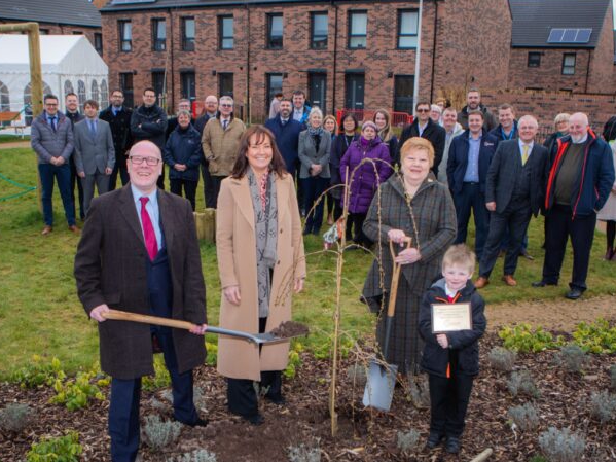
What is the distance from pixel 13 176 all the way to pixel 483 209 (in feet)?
40.9

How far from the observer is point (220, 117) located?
1055cm

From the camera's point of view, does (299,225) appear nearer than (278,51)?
Yes

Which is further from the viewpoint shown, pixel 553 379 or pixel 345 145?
pixel 345 145

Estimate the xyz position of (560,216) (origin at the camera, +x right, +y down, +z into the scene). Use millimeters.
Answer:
(3167, -180, 8154)

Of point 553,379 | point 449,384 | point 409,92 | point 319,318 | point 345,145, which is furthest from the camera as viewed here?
point 409,92

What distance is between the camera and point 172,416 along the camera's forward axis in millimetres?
4985

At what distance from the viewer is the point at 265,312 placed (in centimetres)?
484

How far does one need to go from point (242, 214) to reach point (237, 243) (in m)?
0.21

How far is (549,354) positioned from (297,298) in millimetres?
2958

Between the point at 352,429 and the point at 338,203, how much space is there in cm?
644

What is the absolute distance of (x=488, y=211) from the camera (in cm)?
941

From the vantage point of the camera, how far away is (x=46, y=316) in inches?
284

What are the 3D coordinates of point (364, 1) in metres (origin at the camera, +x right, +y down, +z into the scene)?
(2.62, -10.61, 30.11)

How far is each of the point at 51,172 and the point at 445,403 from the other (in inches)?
327

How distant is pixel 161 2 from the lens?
1398 inches

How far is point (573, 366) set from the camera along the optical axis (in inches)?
231

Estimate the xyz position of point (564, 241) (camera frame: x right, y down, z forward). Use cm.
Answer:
(330, 13, 838)

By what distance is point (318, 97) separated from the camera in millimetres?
32737

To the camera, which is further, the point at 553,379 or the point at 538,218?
the point at 538,218

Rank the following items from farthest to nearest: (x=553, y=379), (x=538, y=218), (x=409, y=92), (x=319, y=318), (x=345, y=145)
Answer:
(x=409, y=92) > (x=538, y=218) > (x=345, y=145) > (x=319, y=318) > (x=553, y=379)

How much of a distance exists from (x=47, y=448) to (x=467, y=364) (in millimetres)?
2847

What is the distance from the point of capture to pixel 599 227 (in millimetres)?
12906
